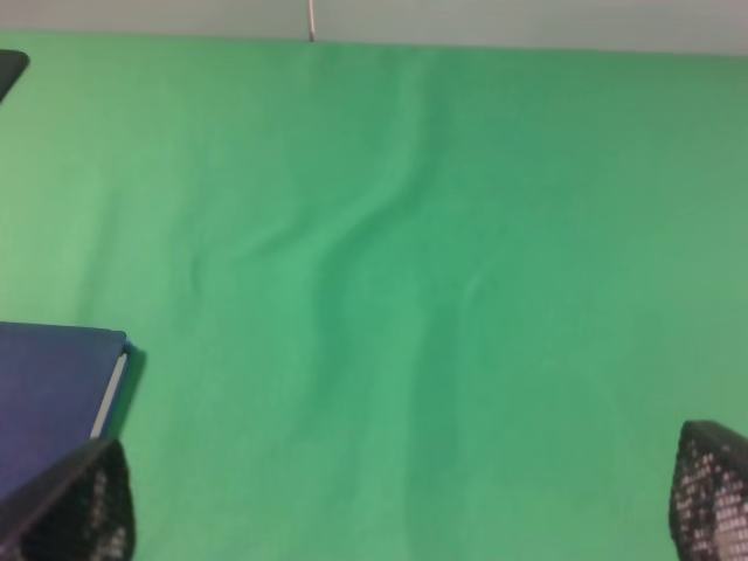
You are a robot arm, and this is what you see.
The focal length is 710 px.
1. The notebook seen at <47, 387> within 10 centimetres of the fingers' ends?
No.
